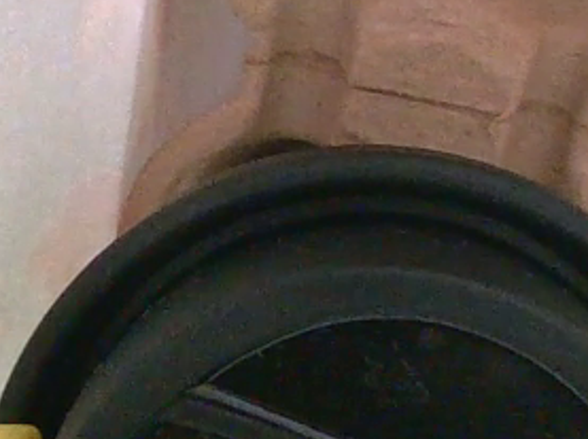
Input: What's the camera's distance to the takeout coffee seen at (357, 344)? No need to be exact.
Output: I'd estimate 9 centimeters.
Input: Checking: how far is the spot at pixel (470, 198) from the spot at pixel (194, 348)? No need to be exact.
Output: Around 3 centimeters.
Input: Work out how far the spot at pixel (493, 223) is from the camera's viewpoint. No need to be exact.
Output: Maybe 9 centimeters.
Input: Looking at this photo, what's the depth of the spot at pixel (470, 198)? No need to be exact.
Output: That's 9 centimeters.
